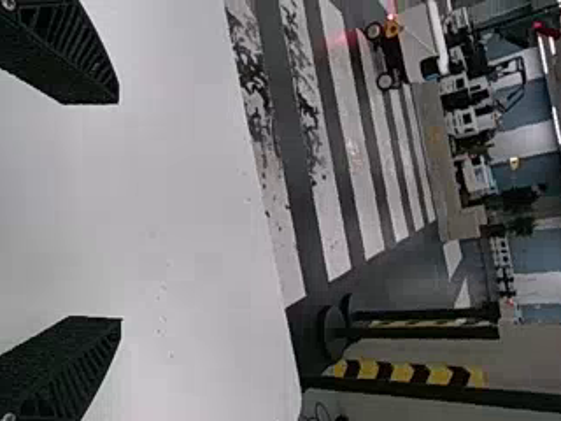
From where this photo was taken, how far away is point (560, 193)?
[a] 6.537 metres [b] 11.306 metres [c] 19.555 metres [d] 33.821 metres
b
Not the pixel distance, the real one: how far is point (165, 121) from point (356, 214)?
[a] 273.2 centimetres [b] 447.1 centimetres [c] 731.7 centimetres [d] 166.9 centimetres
a
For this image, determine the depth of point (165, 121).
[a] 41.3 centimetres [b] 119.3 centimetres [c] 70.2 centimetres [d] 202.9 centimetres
a
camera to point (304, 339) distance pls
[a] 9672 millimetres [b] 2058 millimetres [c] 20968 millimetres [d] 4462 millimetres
b
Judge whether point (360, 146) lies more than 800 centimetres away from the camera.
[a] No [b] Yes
a
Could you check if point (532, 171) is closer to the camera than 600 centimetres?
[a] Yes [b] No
b
